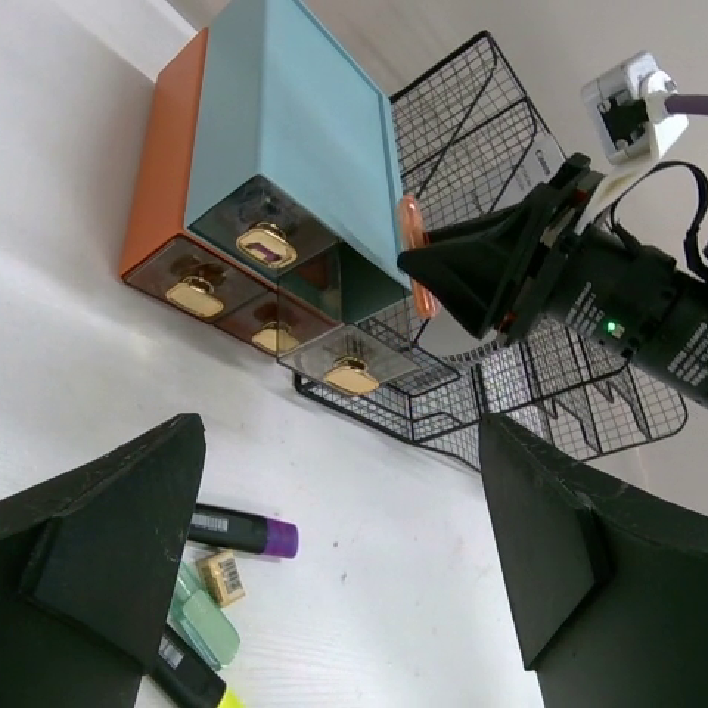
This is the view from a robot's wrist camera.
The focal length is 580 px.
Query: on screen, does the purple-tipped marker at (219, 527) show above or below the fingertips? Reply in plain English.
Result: The purple-tipped marker at (219, 527) appears below the fingertips in the image.
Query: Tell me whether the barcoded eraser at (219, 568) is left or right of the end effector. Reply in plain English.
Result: The side of the gripper that the barcoded eraser at (219, 568) is on is the left.
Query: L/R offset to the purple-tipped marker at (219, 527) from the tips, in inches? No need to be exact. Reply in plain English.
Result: Taken left-right from the claw, the purple-tipped marker at (219, 527) is located 3 inches left.
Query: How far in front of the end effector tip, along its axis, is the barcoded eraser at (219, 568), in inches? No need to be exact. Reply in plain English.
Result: The barcoded eraser at (219, 568) lies ahead of the gripper tips, along the gripper axis, by 2 inches.
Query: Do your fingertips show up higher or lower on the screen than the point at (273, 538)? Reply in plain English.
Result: In the camera image, the fingertips appear higher than the point at (273, 538).
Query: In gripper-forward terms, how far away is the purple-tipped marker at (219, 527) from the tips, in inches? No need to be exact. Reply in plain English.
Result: Projected onto the approach axis, the distance from the fingertips to the purple-tipped marker at (219, 527) comes to 3 inches.
